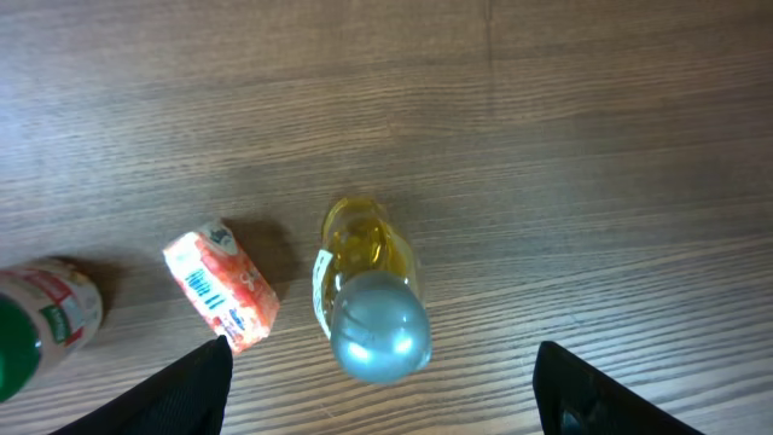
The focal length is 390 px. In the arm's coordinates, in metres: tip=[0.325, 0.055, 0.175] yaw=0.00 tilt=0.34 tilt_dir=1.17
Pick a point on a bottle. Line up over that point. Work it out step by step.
Bottle: at (368, 307)
Spot straight below the gripper: (372, 328)
Gap right in the image ≈ 0.000 m
Gap up in the image ≈ 0.005 m
Image right, in the arm's axes = (cos(yaw), sin(yaw)) = (cos(0.00), sin(0.00)) = (1.000, 0.000)
Image up, in the arm's axes = (-sin(yaw), cos(yaw)) = (0.000, 1.000)
Move = gap right * image right + gap up * image up = 0.000 * (1.000, 0.000) + 0.005 * (0.000, 1.000) = (0.000, 0.005) m
Target = tip + move = (0.325, 0.055) + (0.000, 0.005) = (0.325, 0.060) m
Length of the move = sqrt(0.000^2 + 0.005^2) = 0.005 m
Lined up already (within 0.02 m)? 0.005 < 0.02, so yes
